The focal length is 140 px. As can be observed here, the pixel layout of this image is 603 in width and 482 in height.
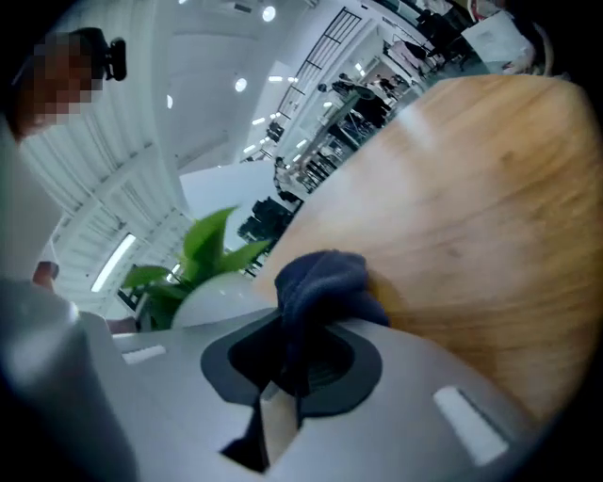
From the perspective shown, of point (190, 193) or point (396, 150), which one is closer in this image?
point (396, 150)

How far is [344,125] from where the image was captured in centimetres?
366.3

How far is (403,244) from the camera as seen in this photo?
0.120 meters

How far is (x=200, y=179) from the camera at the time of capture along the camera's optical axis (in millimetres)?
3489

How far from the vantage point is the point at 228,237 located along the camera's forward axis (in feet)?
10.803

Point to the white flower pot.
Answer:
(217, 299)

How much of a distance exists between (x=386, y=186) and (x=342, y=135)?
1415 millimetres

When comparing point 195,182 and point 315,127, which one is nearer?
point 195,182

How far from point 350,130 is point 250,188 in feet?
11.688

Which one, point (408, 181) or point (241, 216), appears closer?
point (408, 181)

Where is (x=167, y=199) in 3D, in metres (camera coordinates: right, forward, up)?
(-2.820, 2.374, 0.822)

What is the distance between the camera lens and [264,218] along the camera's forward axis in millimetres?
3527

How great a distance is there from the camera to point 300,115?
515.0cm

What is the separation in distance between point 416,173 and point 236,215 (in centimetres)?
399.2

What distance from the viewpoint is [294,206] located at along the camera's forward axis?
5.112 metres

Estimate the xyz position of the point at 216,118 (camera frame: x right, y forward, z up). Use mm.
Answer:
(-3748, 4837, 5450)

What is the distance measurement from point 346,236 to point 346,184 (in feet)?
0.953

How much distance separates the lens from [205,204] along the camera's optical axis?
3272mm
